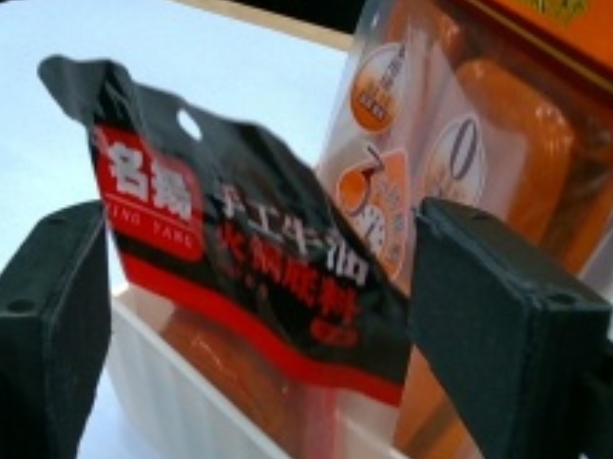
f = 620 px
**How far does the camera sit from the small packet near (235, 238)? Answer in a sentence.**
The camera is separated from the small packet near (235, 238) by 0.165m.

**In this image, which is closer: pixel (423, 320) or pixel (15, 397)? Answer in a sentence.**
Between pixel (423, 320) and pixel (15, 397), the one that comes first in depth is pixel (15, 397).

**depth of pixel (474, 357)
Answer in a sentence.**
The distance between the camera and pixel (474, 357) comes out to 0.086m.

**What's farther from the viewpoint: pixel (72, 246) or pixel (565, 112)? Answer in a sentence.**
Comparing how far pixel (72, 246) and pixel (565, 112) are from the camera, the farther is pixel (565, 112).

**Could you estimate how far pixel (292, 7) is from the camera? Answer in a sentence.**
The camera sees pixel (292, 7) at a depth of 1.713m.

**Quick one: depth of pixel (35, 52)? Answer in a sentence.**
The distance from the camera to pixel (35, 52) is 0.534m.

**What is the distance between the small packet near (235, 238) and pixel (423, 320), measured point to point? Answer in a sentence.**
distance from the small packet near (235, 238) to pixel (423, 320) is roughly 0.075m

